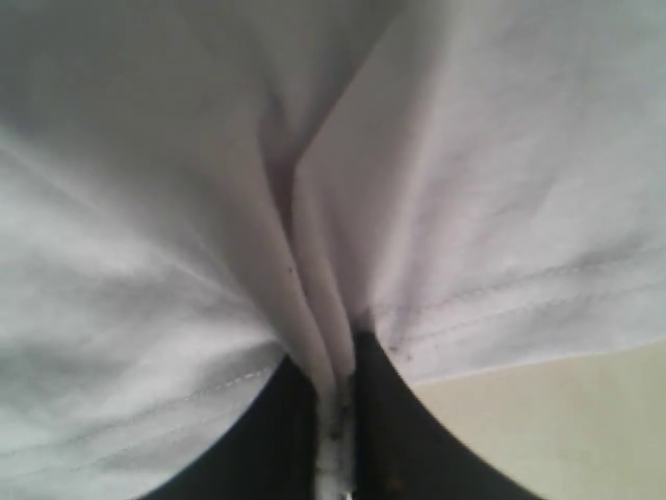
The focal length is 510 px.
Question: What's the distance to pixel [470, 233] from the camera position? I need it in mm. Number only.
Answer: 122

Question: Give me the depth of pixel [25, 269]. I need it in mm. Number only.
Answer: 119

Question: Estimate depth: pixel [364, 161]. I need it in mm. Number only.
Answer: 111

